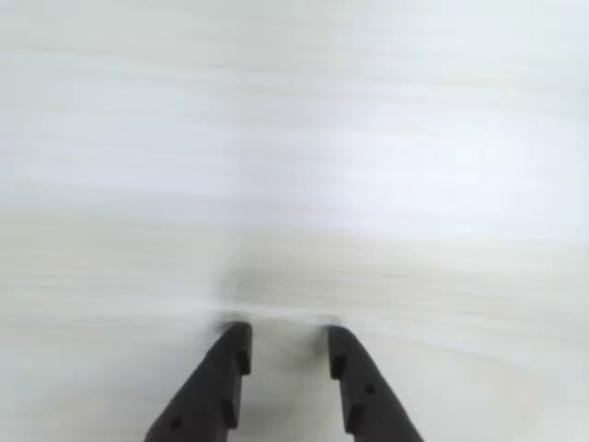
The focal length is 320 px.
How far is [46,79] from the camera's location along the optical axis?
0.408 ft

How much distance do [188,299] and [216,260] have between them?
0.78 inches

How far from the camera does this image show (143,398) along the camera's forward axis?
0.127 m

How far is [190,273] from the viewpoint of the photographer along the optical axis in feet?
0.411

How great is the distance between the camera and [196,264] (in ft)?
0.410

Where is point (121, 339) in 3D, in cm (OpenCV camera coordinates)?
(-5.8, 3.9, 12.7)

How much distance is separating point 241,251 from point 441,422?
10.6 cm

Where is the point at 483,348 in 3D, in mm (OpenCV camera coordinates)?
(85, 42, 127)

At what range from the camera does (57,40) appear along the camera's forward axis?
0.406ft

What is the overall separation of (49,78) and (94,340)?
104 mm

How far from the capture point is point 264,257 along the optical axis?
12.5cm

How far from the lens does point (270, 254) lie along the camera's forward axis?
0.125 metres

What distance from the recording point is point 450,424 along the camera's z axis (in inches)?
5.10

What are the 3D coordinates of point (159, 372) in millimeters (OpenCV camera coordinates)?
(-43, 52, 127)

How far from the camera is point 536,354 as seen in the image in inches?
4.99
